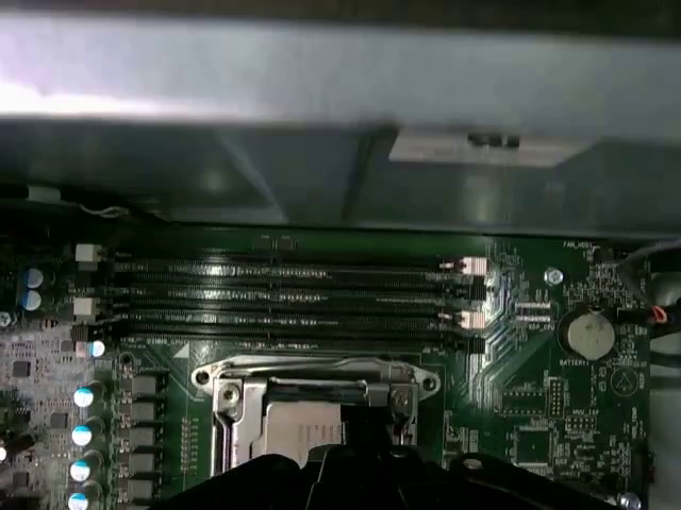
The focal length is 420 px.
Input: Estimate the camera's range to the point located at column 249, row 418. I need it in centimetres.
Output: 16.7 centimeters
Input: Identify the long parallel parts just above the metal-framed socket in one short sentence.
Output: They are memory module slots.
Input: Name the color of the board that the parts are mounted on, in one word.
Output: Green
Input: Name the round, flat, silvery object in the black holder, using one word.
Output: Battery
